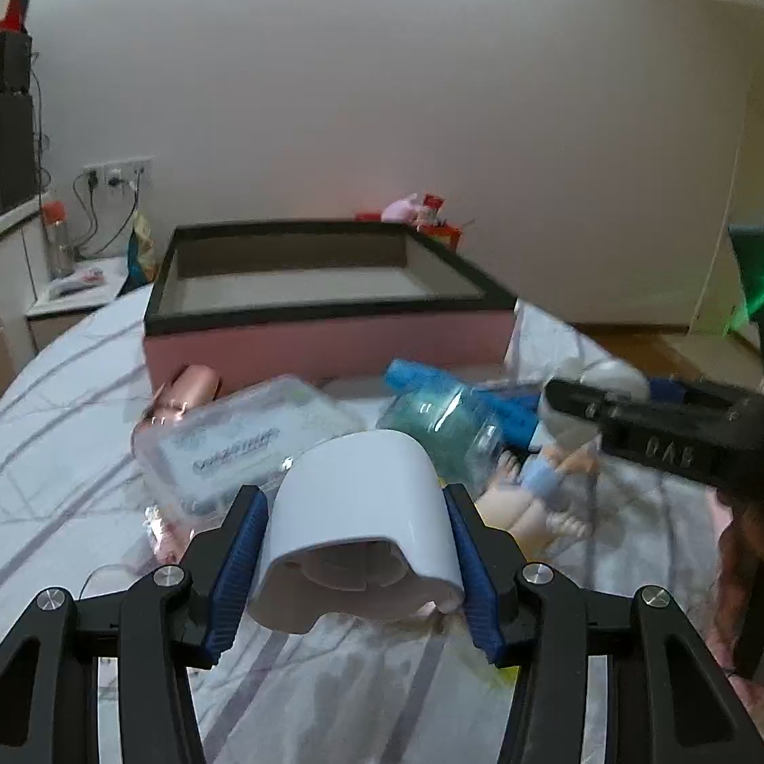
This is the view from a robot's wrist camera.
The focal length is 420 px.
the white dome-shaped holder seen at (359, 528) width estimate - 1.8 inches
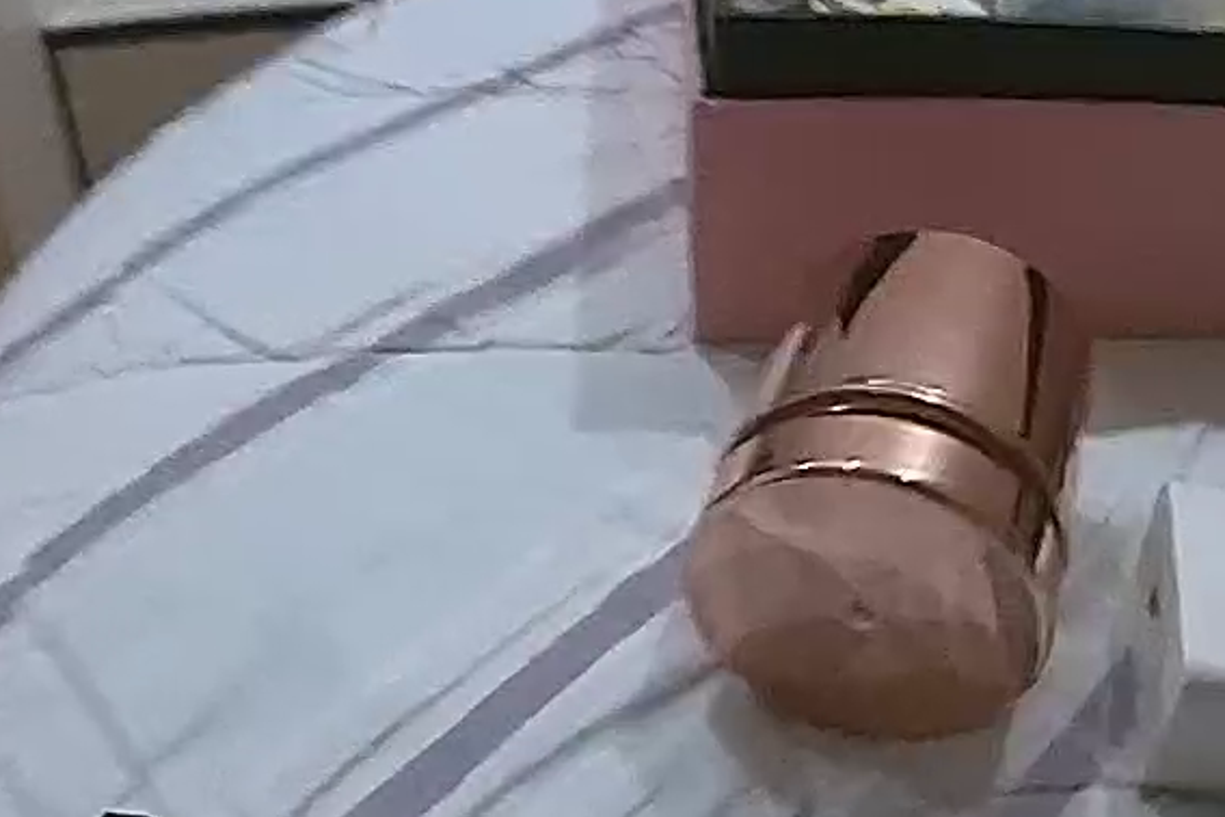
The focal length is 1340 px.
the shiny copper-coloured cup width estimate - 1.6 inches
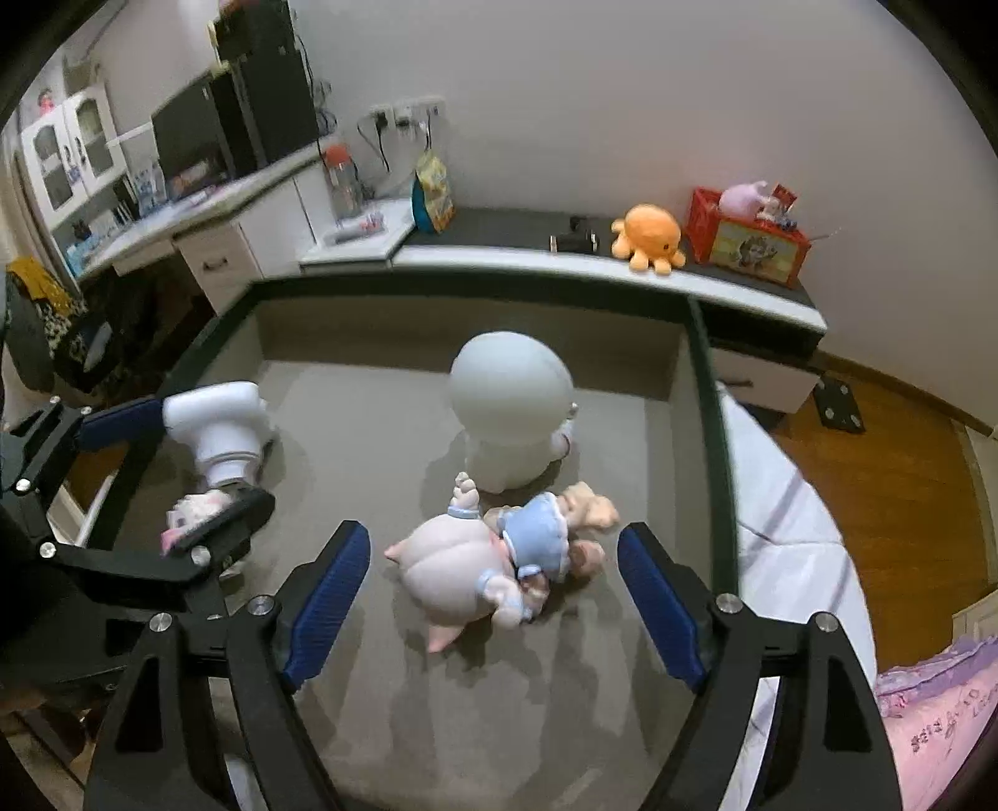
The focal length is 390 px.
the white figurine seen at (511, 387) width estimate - 1.7 inches
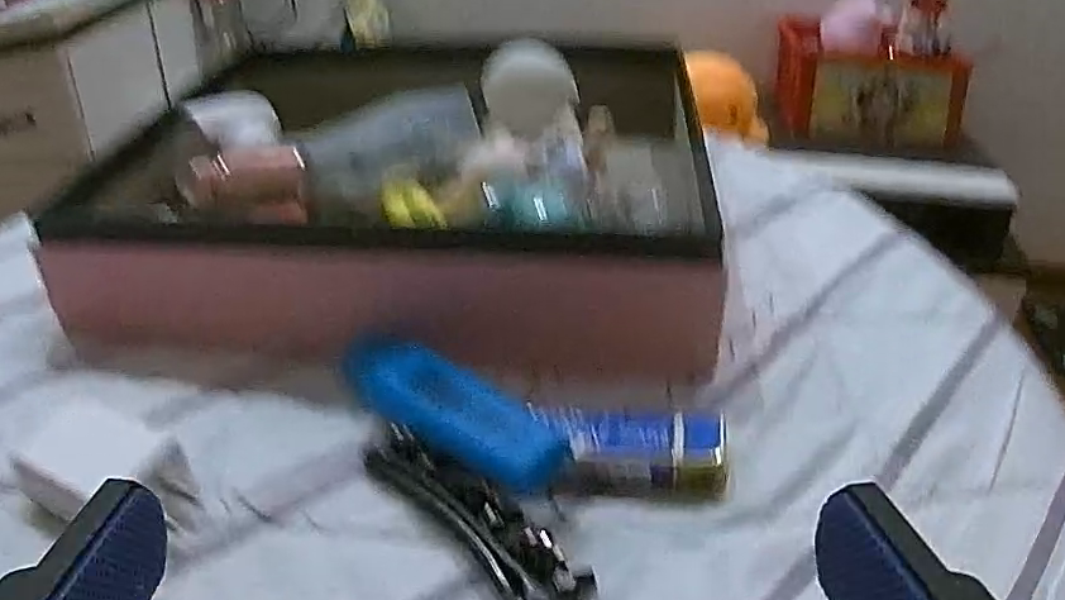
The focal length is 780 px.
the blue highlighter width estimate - 1.0 inches
